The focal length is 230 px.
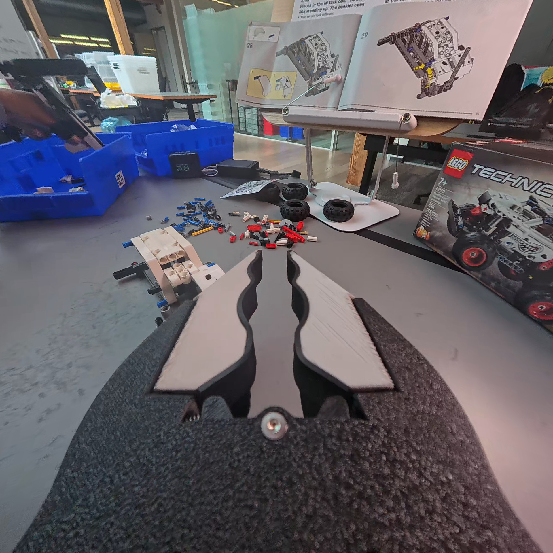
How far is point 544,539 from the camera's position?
0.436ft

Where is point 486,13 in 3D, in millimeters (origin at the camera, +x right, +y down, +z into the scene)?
(252, -315, 278)

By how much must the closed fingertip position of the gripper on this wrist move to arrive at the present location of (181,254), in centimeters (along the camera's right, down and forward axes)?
(-8.5, -0.5, 5.5)

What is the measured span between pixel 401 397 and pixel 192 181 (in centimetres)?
67.5

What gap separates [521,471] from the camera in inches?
6.14

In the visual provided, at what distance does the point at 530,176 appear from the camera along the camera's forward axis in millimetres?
236

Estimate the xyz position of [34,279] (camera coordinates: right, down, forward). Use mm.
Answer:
(-322, 4, 309)

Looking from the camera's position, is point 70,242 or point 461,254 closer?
point 461,254

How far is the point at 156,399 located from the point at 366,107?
431 millimetres

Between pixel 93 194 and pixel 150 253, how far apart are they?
34.3 cm

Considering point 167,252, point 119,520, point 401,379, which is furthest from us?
point 167,252

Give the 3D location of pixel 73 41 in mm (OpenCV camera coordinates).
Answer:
(-4269, -4922, 4868)

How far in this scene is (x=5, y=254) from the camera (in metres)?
0.355

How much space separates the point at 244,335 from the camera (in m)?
0.079

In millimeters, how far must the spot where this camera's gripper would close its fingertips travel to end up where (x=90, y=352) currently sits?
214

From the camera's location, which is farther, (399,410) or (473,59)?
(473,59)

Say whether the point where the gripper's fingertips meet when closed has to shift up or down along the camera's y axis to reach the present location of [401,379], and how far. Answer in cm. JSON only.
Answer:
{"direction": "down", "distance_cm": 4.3}

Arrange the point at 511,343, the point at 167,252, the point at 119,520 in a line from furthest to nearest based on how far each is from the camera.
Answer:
the point at 511,343, the point at 167,252, the point at 119,520

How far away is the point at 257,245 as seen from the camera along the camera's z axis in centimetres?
37.3

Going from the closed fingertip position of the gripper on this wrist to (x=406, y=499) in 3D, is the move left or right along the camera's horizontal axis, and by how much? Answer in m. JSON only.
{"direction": "right", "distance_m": 0.023}

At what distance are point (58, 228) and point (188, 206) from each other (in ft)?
0.744

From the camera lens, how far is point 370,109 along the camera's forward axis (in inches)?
13.44

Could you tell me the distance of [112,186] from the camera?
49.5cm

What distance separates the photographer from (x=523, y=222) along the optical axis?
0.245 metres

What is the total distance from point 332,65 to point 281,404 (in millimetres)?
476

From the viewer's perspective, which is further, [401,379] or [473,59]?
[473,59]

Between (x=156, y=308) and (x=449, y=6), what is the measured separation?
0.518m
